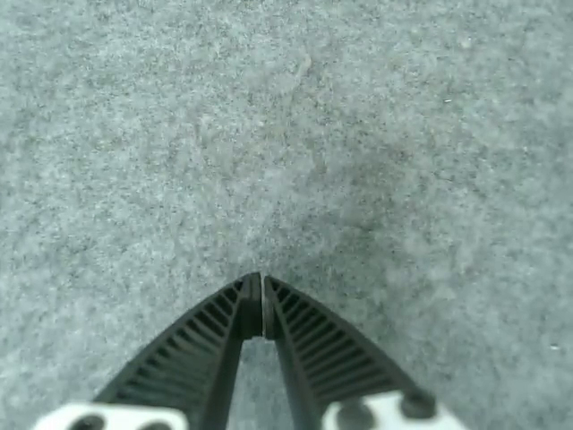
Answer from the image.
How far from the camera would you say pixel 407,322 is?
It's roughly 6.2 inches from the lens.
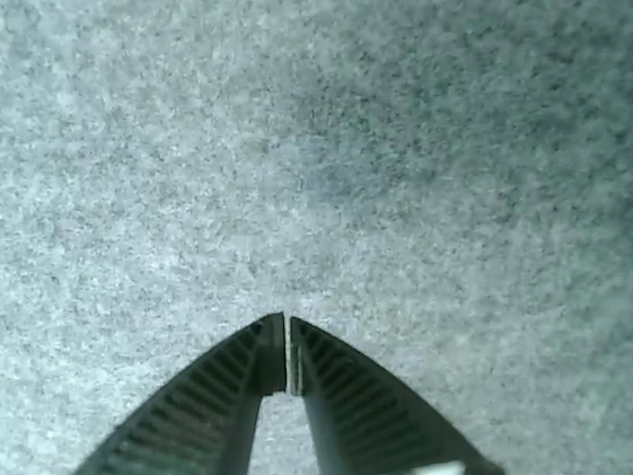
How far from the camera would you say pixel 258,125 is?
It's roughly 6.0 inches from the lens.
